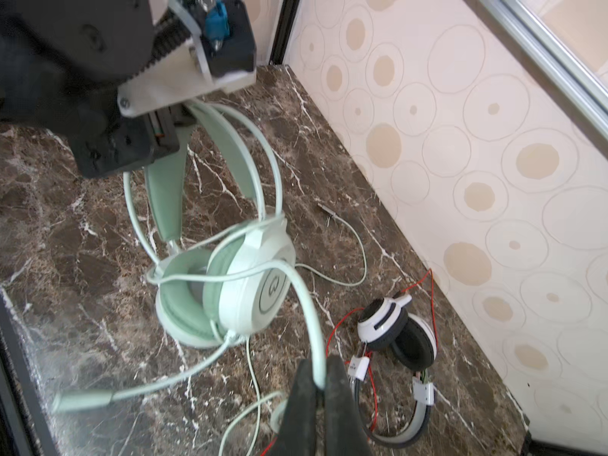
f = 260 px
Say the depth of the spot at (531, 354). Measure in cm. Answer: 53
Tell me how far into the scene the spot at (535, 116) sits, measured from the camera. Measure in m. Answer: 0.39
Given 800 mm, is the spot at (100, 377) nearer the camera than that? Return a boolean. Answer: True
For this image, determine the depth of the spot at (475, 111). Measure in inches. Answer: 18
